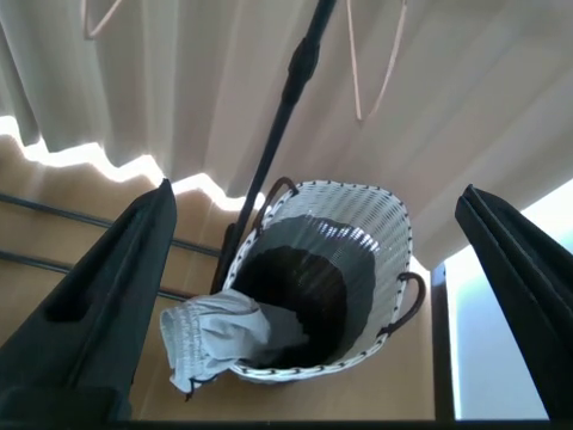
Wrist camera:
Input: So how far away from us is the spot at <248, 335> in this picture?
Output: 25 in
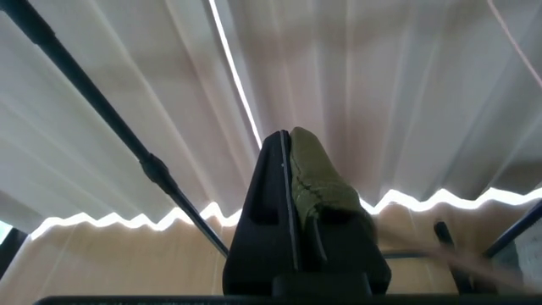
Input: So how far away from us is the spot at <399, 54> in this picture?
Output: 23 in
